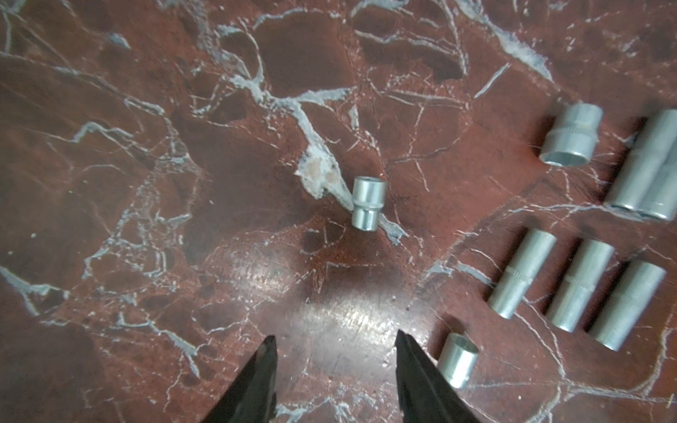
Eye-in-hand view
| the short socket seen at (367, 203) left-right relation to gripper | Right |
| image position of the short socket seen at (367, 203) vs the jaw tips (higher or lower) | Higher |
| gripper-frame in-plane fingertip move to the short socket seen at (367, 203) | 0.6 in right, 1.6 in up |
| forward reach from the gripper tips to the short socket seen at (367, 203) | 1.5 in |
